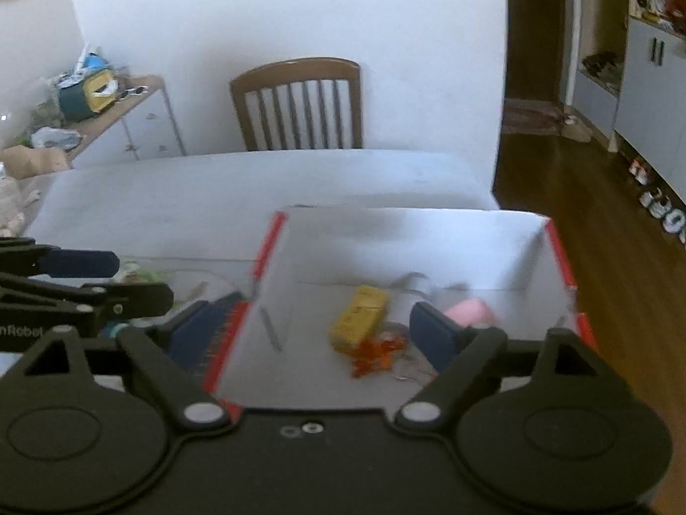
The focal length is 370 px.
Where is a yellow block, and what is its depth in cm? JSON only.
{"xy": [364, 312], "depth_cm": 35.0}
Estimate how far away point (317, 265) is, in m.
0.410
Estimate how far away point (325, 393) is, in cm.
31.8
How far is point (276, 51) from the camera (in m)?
1.185
